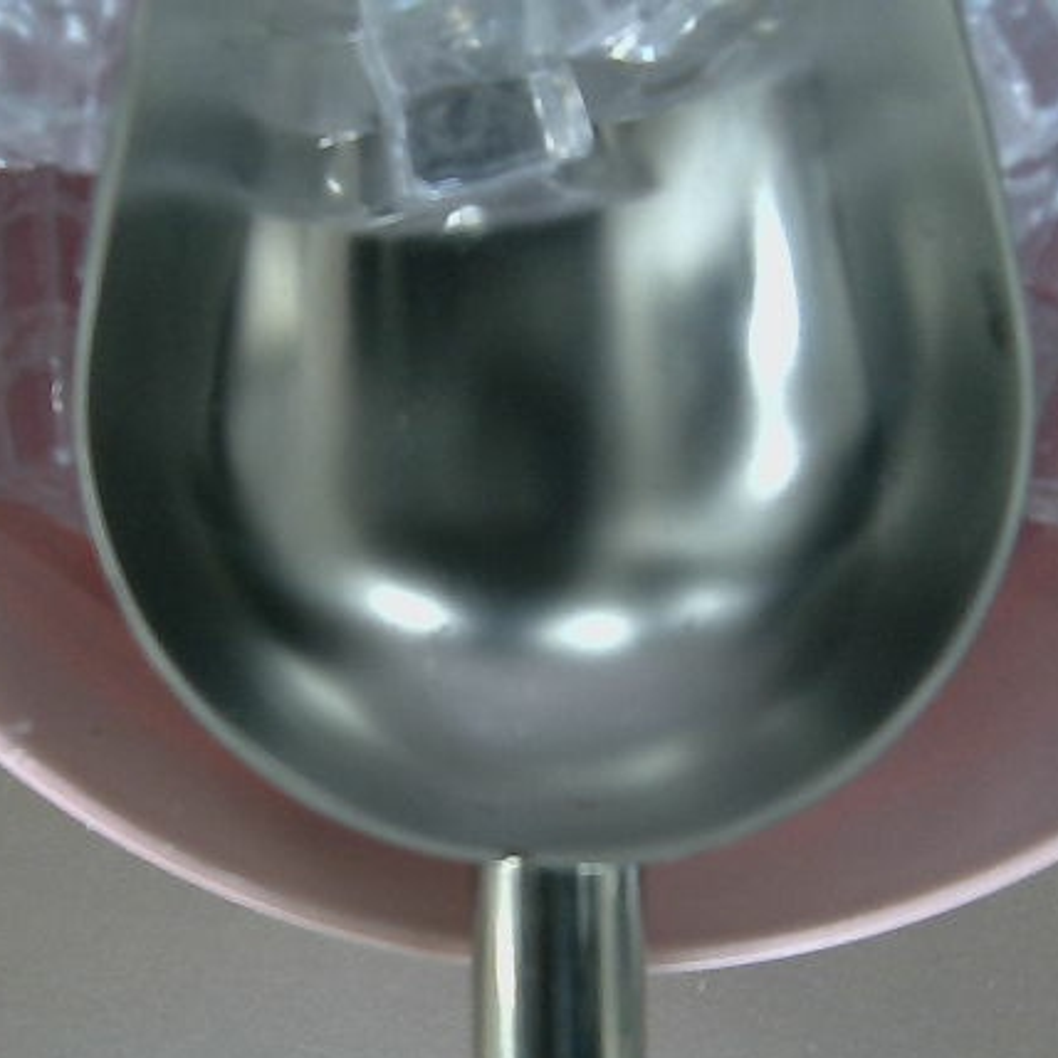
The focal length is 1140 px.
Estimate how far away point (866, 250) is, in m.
0.123
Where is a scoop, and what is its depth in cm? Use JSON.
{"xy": [552, 423], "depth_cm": 12.6}
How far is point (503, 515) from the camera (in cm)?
12.5
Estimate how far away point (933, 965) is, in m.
0.232
